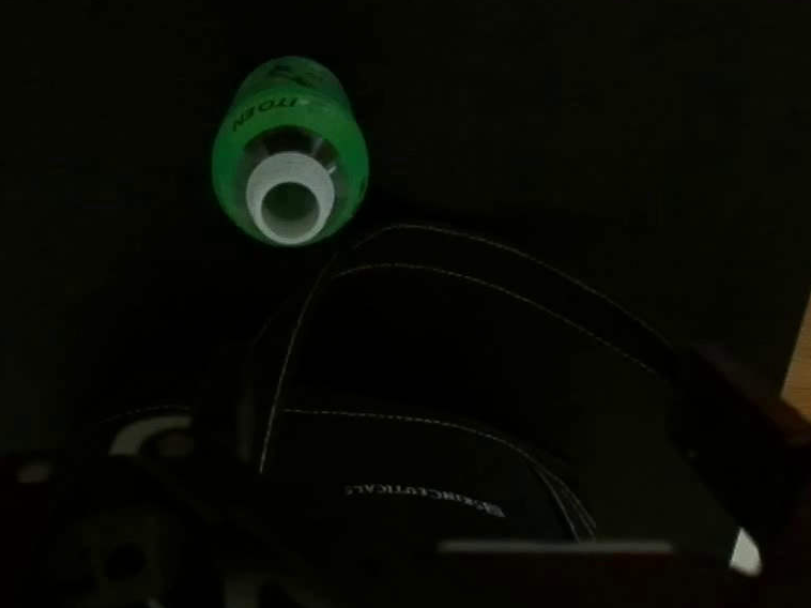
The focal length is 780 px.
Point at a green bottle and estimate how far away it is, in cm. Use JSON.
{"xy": [288, 161], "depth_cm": 28.3}
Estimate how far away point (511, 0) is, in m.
0.439
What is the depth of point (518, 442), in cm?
52.4
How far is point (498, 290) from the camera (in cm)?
49.1
